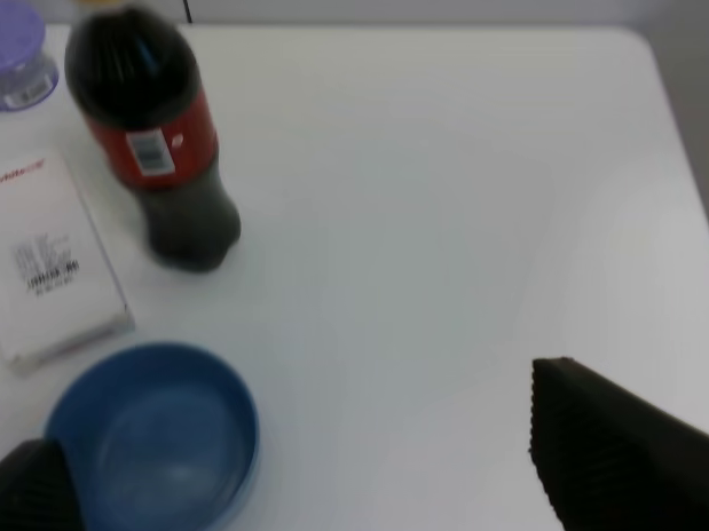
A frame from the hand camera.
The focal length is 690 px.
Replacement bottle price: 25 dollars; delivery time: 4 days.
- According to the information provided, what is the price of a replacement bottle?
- The price of a replacement bottle is 25 dollars.
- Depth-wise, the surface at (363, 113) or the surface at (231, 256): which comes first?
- the surface at (231, 256)
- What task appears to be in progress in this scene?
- Tabletop object manipulation with a gripper
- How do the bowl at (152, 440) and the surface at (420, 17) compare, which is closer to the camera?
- the bowl at (152, 440)
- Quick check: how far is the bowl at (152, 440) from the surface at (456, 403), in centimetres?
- ~19.0 centimetres
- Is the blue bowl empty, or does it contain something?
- The blue bowl appears to be empty.
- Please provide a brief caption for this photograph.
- Assorted items on a white tabletop
